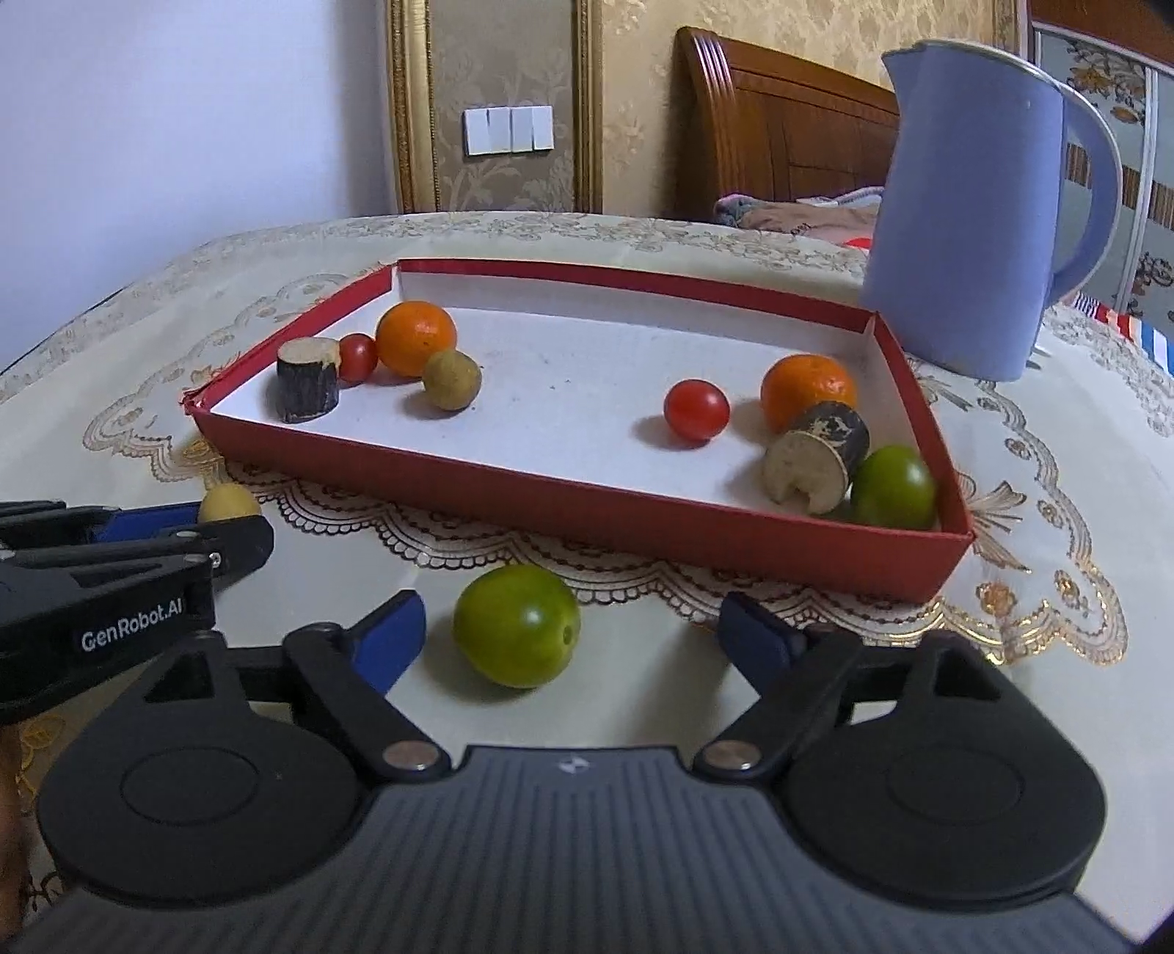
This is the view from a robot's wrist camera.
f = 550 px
<question>compared to the tall blue jug near (960, 276), is the green fruit near (515, 621) closer to or farther from the camera?
A. closer
B. farther</question>
<answer>A</answer>
<question>Depth from the camera, the green fruit near (515, 621) as reference: is the tray near (564, 445) farther or closer?
A. farther
B. closer</question>
<answer>A</answer>
<question>Is the green fruit near (515, 621) thinner than 7 centimeters across?
A. Yes
B. No</question>
<answer>A</answer>
<question>Which direction, right or left, would a robot push the tall blue jug near (960, 276) to get it to the green fruit near (515, 621)?
A. left
B. right</question>
<answer>A</answer>
<question>Pretend the robot grabs the tray near (564, 445) and brings it to the tall blue jug near (960, 276). Does the gripper carry it left or right in the frame?
A. right
B. left</question>
<answer>A</answer>
